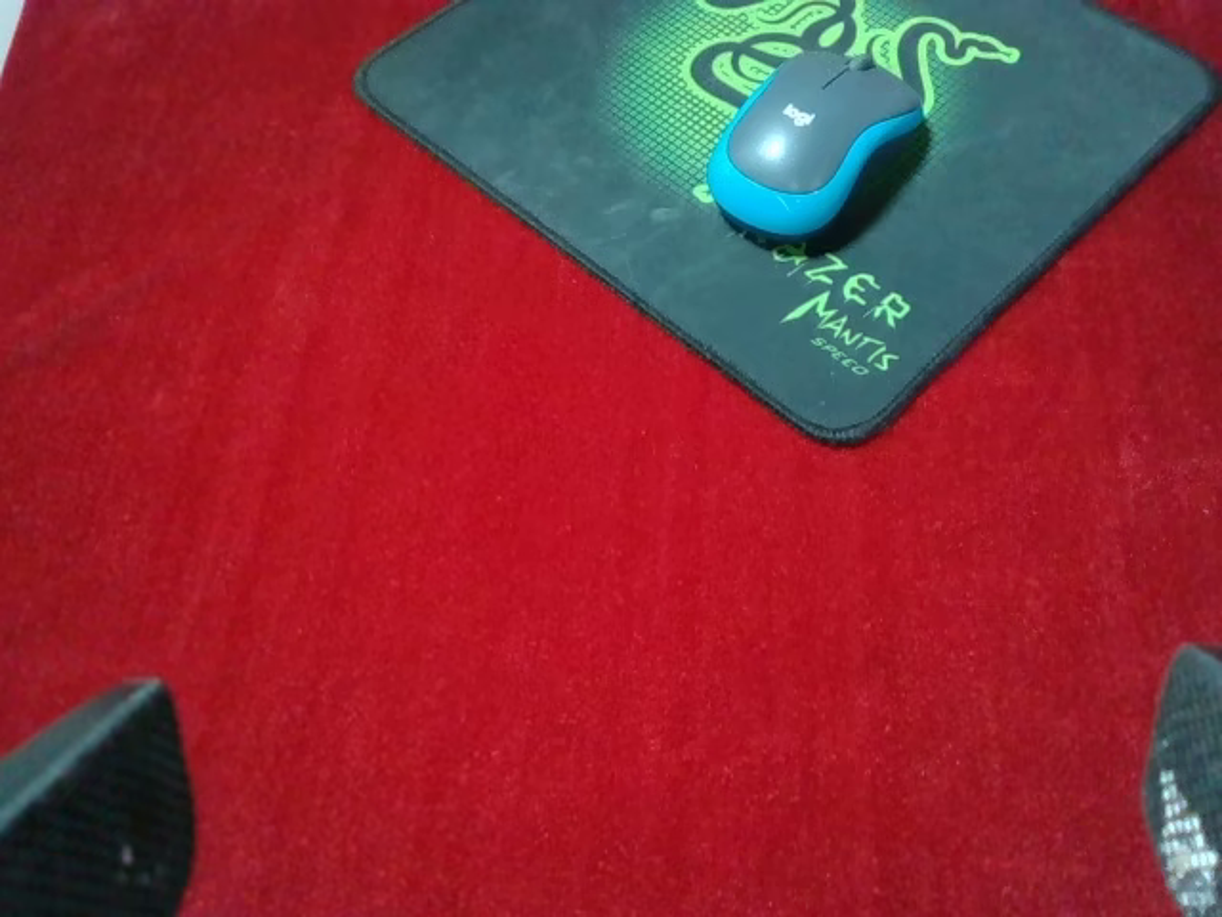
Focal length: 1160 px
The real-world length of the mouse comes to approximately 8.3 cm.
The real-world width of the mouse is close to 5.2 cm.
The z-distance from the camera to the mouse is 41.9 cm.
